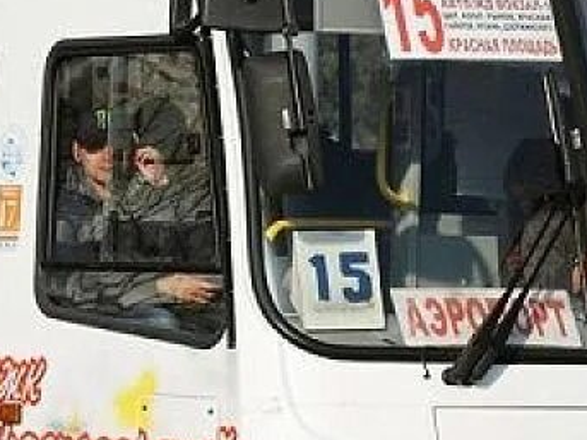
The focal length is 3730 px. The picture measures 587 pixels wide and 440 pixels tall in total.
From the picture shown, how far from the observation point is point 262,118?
35.7 feet

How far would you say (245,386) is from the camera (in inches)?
422

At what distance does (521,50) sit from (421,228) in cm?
72

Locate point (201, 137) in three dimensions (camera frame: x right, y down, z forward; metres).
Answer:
(-0.28, -0.24, 11.11)

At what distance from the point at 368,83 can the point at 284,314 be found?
2.60ft

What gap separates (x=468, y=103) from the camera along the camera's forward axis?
11.2 m

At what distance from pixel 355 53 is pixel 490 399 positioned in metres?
1.13

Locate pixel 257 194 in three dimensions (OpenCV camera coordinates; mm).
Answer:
(-105, -75, 10865)

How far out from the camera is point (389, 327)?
10.8m

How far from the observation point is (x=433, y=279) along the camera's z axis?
36.0ft

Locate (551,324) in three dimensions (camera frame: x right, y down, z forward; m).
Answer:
(0.76, 0.31, 11.06)

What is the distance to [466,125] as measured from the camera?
11.2 m

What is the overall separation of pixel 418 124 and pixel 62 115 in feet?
4.23

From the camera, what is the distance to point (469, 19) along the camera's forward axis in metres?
11.3

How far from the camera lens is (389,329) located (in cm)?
1083

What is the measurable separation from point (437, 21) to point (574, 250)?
799 mm

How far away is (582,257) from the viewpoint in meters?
11.2

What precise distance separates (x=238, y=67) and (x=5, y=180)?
1245mm
